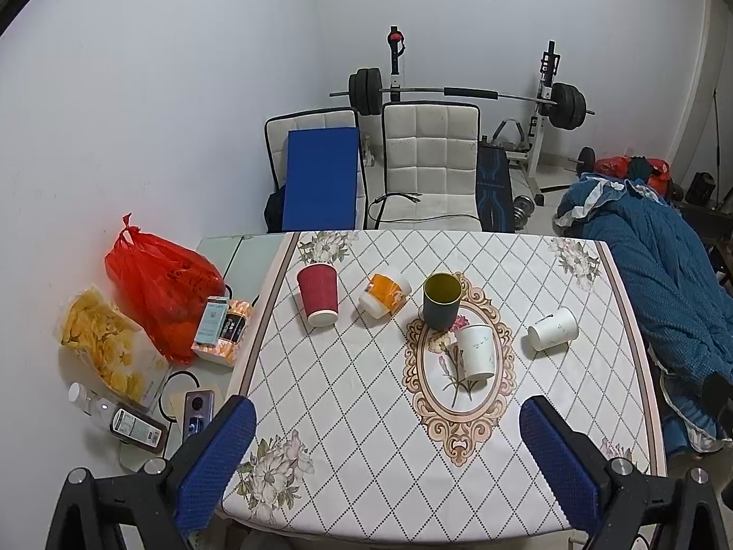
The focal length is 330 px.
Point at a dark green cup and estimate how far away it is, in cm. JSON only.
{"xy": [441, 300], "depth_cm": 58.9}
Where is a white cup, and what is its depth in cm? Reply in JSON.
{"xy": [474, 352], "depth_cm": 53.3}
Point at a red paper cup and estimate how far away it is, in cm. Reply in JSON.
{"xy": [319, 295], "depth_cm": 62.0}
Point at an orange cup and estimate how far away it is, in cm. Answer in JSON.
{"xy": [382, 295], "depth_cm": 60.8}
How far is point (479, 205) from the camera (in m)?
1.704
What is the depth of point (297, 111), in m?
1.430
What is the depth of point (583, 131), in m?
1.906
